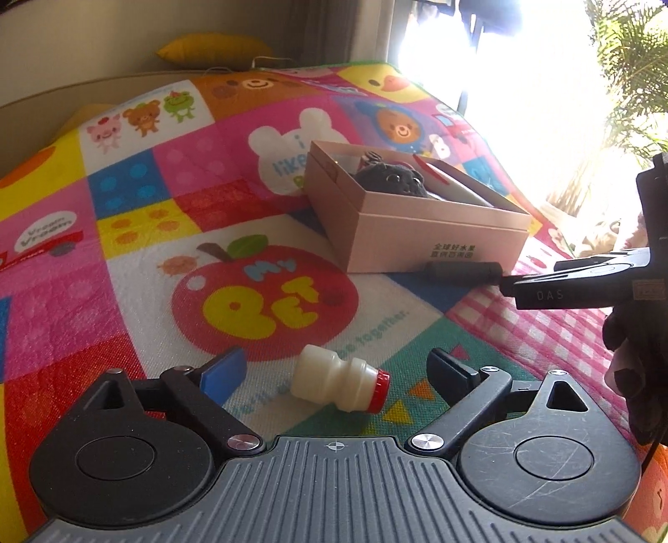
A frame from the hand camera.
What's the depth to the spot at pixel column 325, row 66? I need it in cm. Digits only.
65.8
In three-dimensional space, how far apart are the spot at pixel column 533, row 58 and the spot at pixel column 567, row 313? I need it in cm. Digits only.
222.4
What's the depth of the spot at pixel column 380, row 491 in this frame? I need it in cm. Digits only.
4.6
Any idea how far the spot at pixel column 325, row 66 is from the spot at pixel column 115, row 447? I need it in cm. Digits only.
82.9
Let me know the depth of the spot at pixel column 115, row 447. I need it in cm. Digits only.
4.9
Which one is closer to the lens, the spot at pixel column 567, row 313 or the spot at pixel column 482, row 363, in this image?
spot at pixel column 482, row 363
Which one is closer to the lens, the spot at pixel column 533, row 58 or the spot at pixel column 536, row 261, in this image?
spot at pixel column 536, row 261
